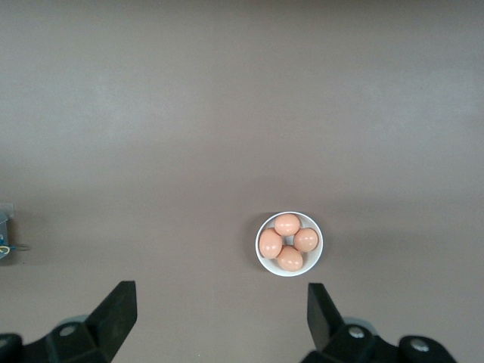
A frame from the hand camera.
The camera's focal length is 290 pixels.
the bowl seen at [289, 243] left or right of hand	Right.
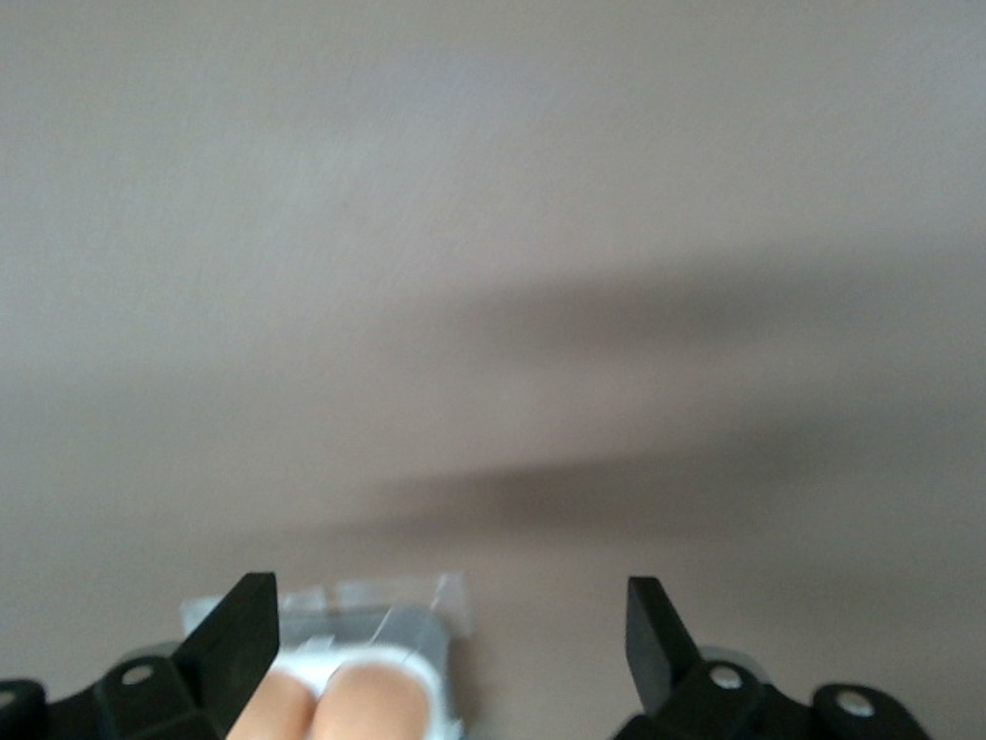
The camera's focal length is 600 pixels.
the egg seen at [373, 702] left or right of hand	Left.
